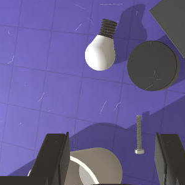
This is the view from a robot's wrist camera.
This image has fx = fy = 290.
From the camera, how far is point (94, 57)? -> Depth: 28.2 cm.
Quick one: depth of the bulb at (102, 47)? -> Roughly 28.1 cm from the viewpoint.
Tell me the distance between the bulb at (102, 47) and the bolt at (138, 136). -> approx 9.6 cm
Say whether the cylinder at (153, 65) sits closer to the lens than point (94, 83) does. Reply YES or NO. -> YES
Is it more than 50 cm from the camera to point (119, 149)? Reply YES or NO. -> NO
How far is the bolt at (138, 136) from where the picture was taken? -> Its depth is about 29.0 cm.
